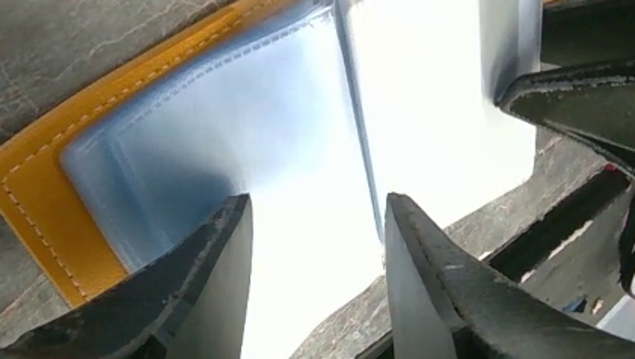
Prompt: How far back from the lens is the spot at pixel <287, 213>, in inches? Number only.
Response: 6.5

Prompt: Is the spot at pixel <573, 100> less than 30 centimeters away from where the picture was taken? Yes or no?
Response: Yes

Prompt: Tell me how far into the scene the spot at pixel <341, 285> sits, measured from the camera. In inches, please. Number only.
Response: 7.6

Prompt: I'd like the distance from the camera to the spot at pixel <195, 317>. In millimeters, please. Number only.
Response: 85

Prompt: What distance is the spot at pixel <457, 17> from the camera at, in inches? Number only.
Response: 6.4

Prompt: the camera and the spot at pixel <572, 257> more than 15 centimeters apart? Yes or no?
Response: Yes

